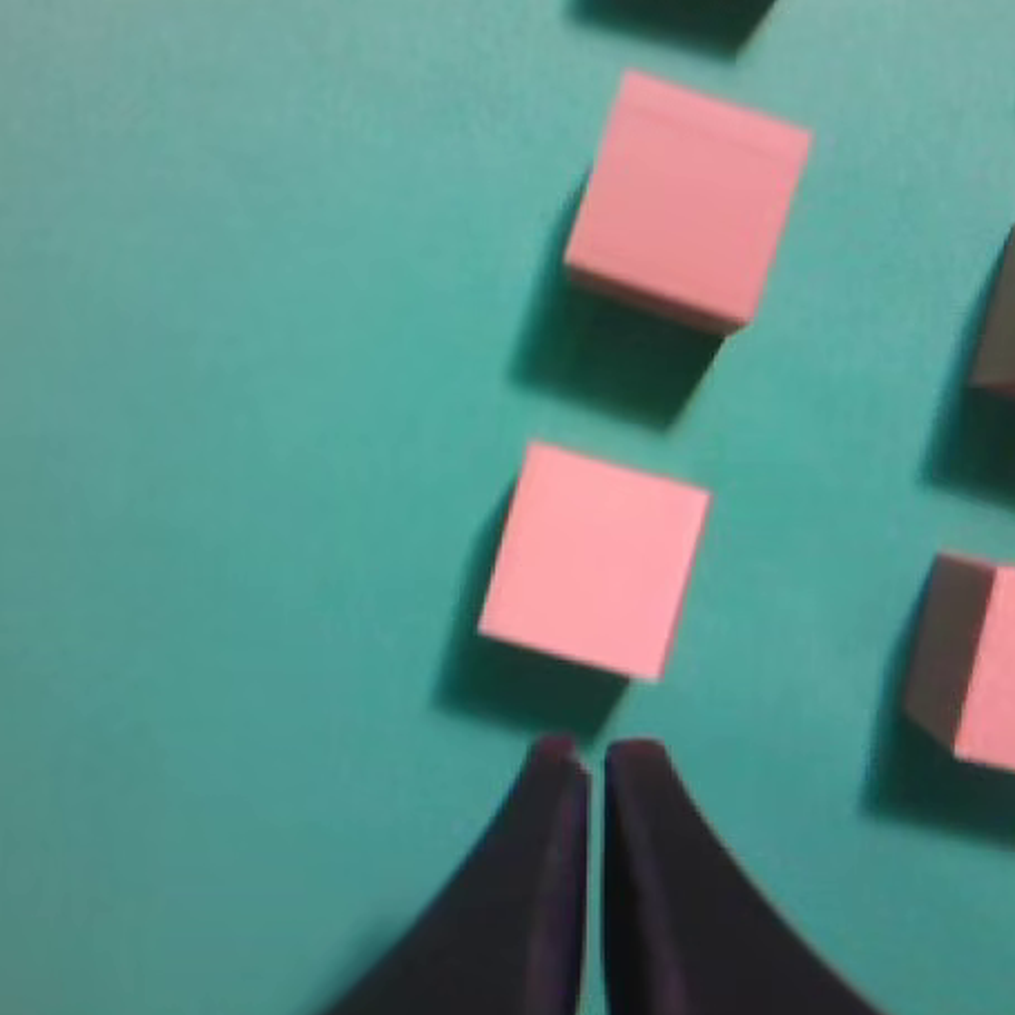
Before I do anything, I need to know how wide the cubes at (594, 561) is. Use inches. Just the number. 1.2
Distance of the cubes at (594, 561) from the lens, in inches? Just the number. 6.6
